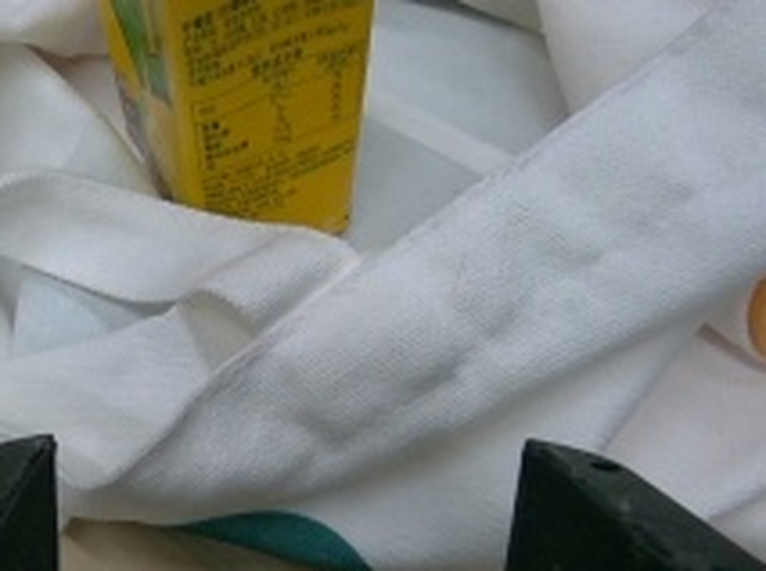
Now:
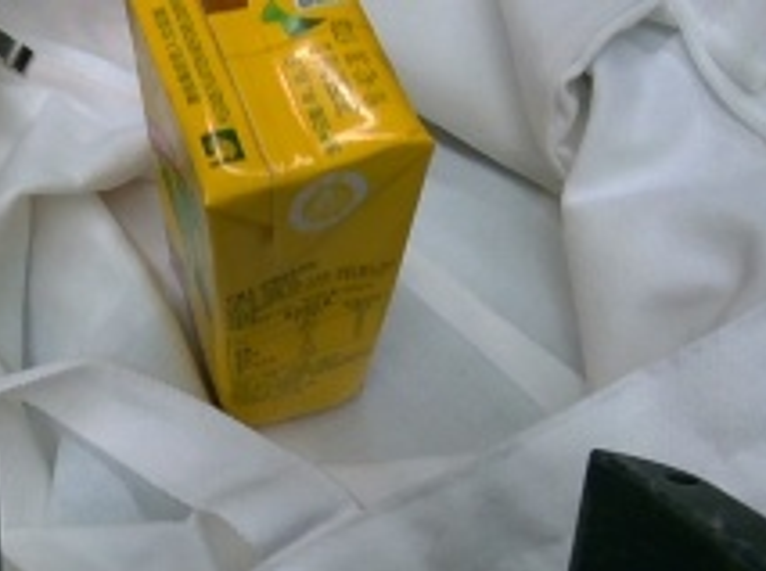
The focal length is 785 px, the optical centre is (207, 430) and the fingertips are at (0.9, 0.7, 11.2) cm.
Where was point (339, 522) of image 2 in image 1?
[344, 277]
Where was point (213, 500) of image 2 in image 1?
[197, 282]
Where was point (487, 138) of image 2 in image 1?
out of view
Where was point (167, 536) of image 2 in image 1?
[146, 332]
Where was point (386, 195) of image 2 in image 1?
out of view
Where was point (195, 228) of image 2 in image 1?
out of view
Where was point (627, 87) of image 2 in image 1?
out of view
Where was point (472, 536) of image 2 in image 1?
[500, 265]
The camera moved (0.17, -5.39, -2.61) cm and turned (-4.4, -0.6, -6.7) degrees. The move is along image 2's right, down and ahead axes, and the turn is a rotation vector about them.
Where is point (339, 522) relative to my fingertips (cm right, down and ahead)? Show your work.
Match in image 1: (344, 277)
Lens distortion: small
Corrected for the turn = (344, 277) rotated by (4.4, 0.6, 6.7) degrees = (376, 231)
Shift in y = 231 - 522 = -291 px
Pixels from centre = 231 - 430 = -199 px
Depth = (focal length * move down - pixels from centre * move ahead) / shift = (785 * (-5.39) - (-199) * (-2.61)) / (-291) = (-4231.15 - 519.39) / (-291) = -4750.54 / (-291) = 16.3 cm
Right of the camera = (x - centre x) * depth / focal length = (339 - 207) * 16.3 / 785 = 2.7 cm
Down from the camera = (y - centre y) * depth / focal length = (522 - 430) * 16.3 / 785 = 1.9 cm
Offset = (right, down, depth) - fingertips = (2.7, 1.9, 16.3) - (0.9, 0.7, 11.2) = (1.8, 1.2, 5.1) cm
Between the fingers? no
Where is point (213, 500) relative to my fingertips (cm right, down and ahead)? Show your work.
Match in image 1: (197, 282)
Lens distortion: small
Corrected for the turn = (197, 282) rotated by (4.4, 0.6, 6.7) degrees = (226, 219)
Shift in y = 219 - 500 = -281 px
Pixels from centre = 219 - 430 = -211 px
Depth = (focal length * move down - pixels from centre * move ahead) / shift = (785 * (-5.39) - (-211) * (-2.61)) / (-281) = (-4231.15 - 550.71) / (-281) = -4781.86 / (-281) = 17.0 cm
Right of the camera = (x - centre x) * depth / focal length = (213 - 207) * 17.0 / 785 = 0.1 cm
Down from the camera = (y - centre y) * depth / focal length = (500 - 430) * 17.0 / 785 = 1.5 cm
Offset = (right, down, depth) - fingertips = (0.1, 1.5, 17.0) - (0.9, 0.7, 11.2) = (-0.8, 0.8, 5.8) cm
Between the fingers? no
